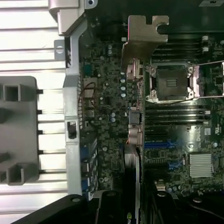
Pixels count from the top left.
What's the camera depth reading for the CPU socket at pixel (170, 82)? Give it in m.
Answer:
It's about 0.377 m away.
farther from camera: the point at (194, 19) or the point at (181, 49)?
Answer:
The point at (181, 49) is further away.
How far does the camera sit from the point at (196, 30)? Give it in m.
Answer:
Approximately 0.361 m.
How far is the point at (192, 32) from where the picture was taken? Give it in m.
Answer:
Approximately 0.368 m.
